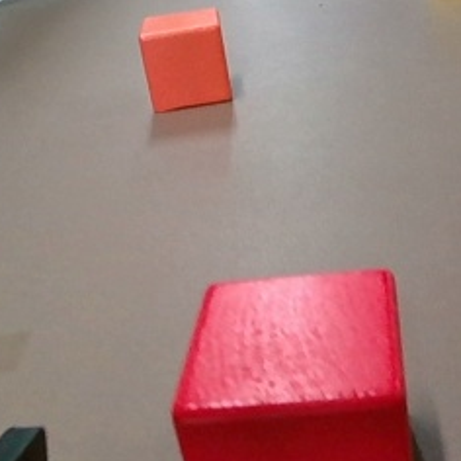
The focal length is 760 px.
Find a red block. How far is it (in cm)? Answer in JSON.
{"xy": [290, 417], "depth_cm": 15.4}
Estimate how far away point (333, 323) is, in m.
0.175
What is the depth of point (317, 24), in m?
0.623
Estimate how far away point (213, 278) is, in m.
0.290
